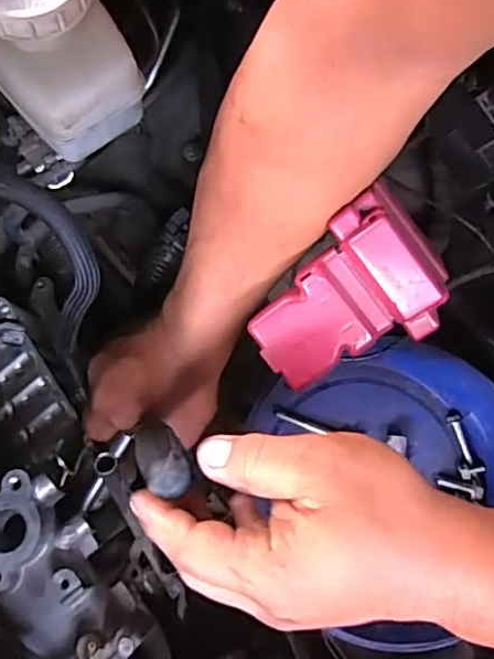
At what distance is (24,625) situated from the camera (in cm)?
39.5

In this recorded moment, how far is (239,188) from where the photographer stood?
0.326 metres

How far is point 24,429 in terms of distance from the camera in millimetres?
511

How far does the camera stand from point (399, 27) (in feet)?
0.842

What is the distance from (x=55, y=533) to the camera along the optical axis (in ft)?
1.367

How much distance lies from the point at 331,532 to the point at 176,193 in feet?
1.238

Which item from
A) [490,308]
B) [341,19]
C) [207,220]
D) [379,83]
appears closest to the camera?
[341,19]

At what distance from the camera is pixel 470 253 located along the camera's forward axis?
1.489 feet

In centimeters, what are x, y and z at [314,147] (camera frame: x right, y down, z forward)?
(3.2, -8.7, 29.6)

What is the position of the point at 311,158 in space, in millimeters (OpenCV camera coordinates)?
(31, -83, 301)

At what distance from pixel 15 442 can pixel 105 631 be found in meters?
0.182

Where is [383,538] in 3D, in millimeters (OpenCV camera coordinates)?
(54, 82, 255)

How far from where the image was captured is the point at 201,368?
1.348 ft

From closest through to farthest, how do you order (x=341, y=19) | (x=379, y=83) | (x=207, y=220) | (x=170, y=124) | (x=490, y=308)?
(x=341, y=19) < (x=379, y=83) < (x=207, y=220) < (x=490, y=308) < (x=170, y=124)

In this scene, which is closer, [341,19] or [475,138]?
[341,19]

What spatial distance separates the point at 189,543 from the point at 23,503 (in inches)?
7.01

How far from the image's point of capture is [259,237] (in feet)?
1.120

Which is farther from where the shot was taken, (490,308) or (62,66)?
(490,308)

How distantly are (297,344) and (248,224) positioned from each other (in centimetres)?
7.1

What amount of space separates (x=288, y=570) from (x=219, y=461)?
0.056 metres

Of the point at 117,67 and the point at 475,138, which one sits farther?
the point at 475,138

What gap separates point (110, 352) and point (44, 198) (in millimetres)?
121

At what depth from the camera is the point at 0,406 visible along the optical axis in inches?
20.51
